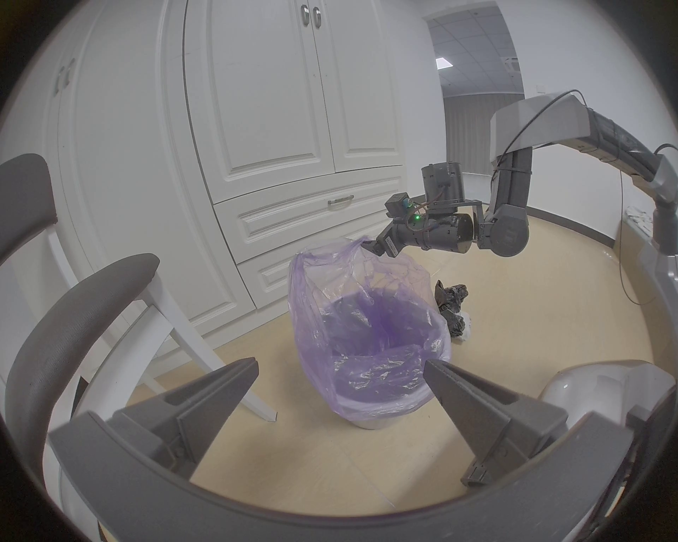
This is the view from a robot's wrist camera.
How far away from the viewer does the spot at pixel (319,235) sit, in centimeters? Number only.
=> 63.5
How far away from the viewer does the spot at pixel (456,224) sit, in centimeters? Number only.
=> 21.1
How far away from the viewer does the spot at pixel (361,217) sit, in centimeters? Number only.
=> 71.6
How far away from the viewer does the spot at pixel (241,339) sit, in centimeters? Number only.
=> 58.8
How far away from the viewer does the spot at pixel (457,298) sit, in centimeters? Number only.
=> 42.6
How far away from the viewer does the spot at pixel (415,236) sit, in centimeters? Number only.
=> 26.8
